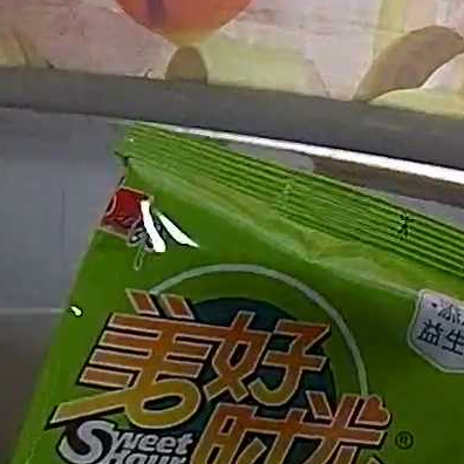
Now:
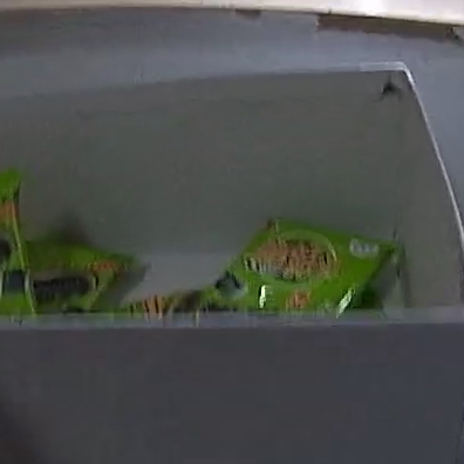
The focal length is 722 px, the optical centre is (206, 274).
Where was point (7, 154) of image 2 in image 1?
out of view
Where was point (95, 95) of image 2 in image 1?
out of view
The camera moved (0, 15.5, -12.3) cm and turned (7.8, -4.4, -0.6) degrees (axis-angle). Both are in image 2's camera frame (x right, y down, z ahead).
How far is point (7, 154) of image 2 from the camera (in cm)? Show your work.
Same point in image 1: out of view, so can't triangulate
Depth by eye ≈ 42.1 cm
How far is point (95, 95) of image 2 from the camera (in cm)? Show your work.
Same point in image 1: out of view, so can't triangulate
Depth by eye ≈ 39.4 cm
